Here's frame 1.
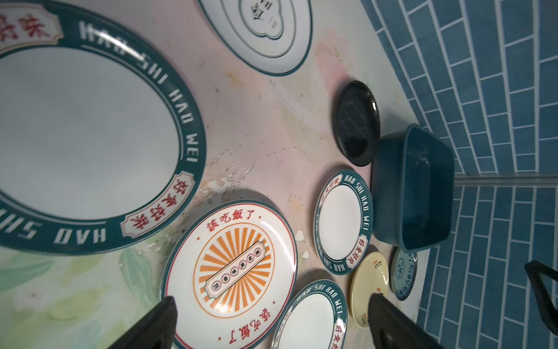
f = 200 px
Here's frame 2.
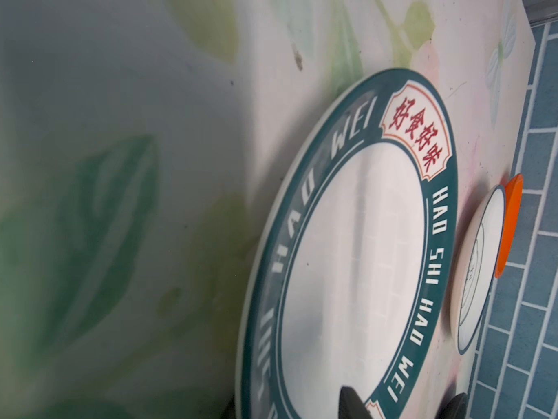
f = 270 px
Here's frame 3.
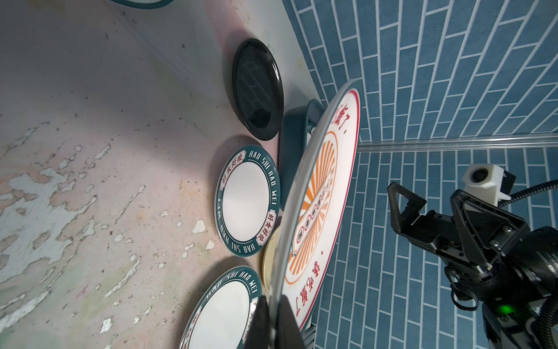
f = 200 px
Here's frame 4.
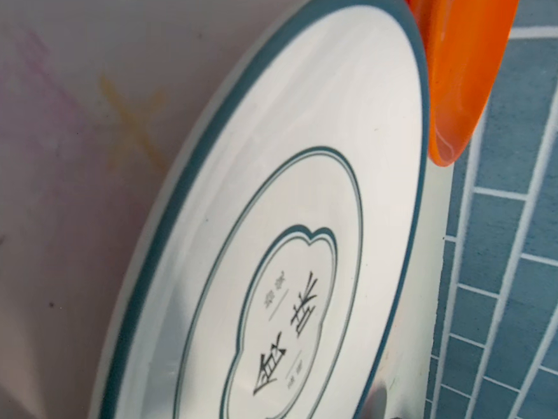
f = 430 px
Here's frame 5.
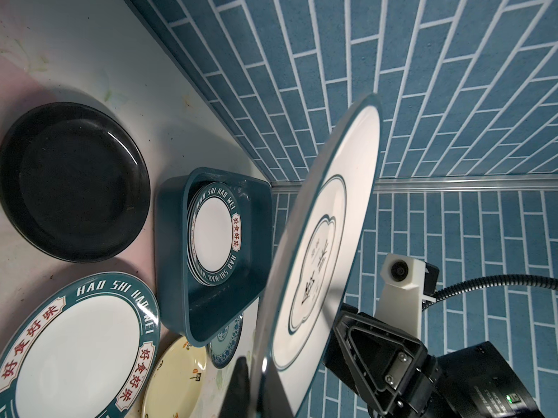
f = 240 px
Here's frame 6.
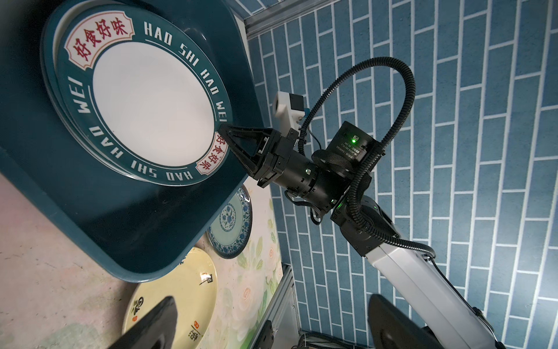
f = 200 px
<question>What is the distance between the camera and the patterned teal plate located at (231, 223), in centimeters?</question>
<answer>About 41.5 cm</answer>
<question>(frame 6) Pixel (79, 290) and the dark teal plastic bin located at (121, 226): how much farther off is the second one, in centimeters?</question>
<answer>About 3.4 cm</answer>
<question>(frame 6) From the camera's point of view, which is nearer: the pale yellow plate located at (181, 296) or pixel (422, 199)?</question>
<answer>The pale yellow plate located at (181, 296)</answer>
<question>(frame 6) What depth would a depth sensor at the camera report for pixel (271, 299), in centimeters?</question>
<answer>About 58.0 cm</answer>
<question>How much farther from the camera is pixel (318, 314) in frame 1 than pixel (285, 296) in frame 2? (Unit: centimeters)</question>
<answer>25.8 cm</answer>
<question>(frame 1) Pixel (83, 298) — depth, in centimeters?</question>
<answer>About 17.1 cm</answer>
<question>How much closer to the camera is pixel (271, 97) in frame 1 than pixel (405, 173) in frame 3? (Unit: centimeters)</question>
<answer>50.3 cm</answer>
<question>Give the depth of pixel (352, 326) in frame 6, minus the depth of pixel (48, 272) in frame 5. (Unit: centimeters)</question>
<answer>49.1 cm</answer>
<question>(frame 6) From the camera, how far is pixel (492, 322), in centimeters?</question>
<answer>About 51.8 cm</answer>
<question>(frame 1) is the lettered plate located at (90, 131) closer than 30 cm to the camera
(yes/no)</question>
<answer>Yes</answer>
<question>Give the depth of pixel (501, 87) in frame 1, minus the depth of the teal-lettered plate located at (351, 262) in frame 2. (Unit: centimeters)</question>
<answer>32.9 cm</answer>
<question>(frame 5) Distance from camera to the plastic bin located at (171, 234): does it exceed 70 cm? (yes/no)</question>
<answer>No</answer>
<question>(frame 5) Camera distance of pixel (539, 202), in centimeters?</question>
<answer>About 69.2 cm</answer>
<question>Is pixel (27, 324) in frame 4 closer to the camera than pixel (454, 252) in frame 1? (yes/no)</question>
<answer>Yes</answer>
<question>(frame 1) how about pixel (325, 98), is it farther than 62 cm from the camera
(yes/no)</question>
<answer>No</answer>
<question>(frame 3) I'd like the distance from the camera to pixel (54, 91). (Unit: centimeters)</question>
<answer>About 15.0 cm</answer>
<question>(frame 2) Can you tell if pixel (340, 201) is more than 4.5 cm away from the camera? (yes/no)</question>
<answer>Yes</answer>
